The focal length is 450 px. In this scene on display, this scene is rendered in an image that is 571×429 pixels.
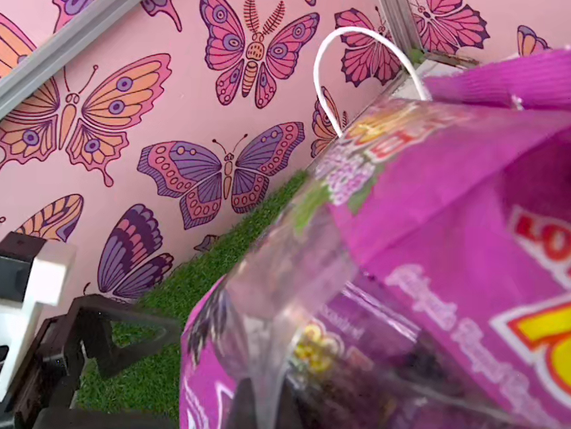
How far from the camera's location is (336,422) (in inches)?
3.41

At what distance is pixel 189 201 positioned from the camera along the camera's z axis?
741mm

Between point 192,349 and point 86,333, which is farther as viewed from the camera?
point 86,333

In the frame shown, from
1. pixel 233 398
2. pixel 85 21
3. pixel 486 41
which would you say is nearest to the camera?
pixel 233 398

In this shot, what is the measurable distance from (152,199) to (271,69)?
271 millimetres

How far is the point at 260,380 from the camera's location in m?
0.089

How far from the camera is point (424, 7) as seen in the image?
758 millimetres

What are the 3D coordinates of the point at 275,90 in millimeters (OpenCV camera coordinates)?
(-18, -196, 739)

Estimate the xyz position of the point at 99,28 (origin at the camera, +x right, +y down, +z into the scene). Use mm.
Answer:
(-233, -217, 529)

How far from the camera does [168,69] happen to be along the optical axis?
0.626 metres

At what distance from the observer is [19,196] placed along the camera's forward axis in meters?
0.594

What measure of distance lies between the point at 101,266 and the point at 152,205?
117mm

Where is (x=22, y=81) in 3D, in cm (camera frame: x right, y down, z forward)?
(-31.8, -15.0, 51.4)

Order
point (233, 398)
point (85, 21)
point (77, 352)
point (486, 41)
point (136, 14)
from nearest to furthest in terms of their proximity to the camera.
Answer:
point (233, 398), point (77, 352), point (85, 21), point (136, 14), point (486, 41)

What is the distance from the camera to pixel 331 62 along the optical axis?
0.779 metres

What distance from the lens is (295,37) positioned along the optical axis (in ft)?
2.354

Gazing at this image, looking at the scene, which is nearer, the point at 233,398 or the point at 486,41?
the point at 233,398

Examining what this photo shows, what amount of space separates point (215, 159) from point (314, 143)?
0.651ft

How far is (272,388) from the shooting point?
0.284ft

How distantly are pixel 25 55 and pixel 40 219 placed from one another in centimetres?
21.4

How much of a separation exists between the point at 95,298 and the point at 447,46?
2.261ft

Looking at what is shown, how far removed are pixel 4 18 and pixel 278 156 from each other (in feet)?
1.506

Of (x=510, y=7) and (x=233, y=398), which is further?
(x=510, y=7)
